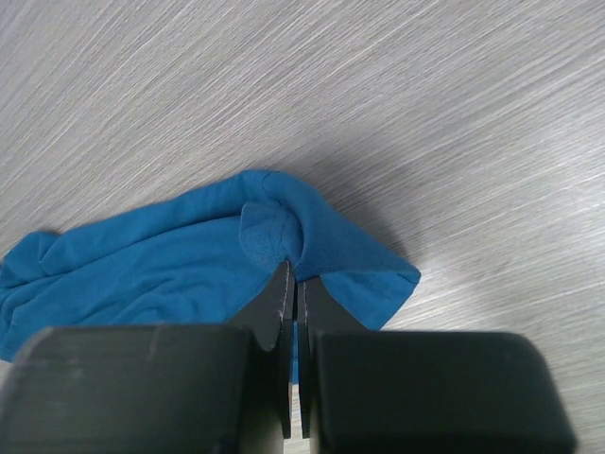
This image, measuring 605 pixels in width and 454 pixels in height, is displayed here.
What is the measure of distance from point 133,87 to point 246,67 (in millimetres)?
128

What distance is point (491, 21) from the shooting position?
24.7 cm

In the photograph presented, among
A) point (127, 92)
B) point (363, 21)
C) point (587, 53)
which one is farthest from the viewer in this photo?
point (127, 92)

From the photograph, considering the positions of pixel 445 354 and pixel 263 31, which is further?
pixel 263 31

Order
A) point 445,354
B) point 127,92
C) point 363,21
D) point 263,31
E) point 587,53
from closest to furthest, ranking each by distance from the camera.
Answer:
1. point 445,354
2. point 587,53
3. point 363,21
4. point 263,31
5. point 127,92

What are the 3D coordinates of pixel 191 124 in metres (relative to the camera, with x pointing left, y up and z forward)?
(0.106, 0.096, 0.346)

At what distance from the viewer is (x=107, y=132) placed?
386 millimetres

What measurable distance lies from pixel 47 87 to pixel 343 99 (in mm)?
341

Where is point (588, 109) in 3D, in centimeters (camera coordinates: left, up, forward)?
(-18.3, 7.5, 23.6)

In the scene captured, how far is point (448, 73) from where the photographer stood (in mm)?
261

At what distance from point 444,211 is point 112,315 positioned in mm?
362

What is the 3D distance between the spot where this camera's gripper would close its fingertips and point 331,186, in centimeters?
16.8

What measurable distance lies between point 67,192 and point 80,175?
0.03 meters

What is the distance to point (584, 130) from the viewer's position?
0.24 metres

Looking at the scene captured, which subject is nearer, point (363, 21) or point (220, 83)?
point (363, 21)

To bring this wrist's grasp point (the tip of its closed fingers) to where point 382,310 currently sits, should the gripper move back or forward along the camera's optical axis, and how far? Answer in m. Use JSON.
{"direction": "forward", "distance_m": 0.142}

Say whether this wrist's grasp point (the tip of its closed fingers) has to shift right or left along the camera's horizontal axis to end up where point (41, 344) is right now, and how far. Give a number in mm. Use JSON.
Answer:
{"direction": "left", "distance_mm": 22}

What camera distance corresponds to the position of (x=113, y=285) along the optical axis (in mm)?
395

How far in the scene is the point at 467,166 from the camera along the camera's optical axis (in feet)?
0.88

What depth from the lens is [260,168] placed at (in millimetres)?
327

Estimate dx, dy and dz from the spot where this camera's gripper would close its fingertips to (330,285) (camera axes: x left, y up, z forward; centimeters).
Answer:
(-2.3, -2.7, 13.8)

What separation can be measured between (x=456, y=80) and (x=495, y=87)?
2.7cm

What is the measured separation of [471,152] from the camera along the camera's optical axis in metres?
0.27

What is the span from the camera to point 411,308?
0.30m

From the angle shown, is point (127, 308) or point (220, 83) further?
point (127, 308)

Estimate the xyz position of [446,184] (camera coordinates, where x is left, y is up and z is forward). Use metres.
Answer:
(-0.106, 0.031, 0.274)

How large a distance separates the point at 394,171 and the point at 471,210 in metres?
0.06
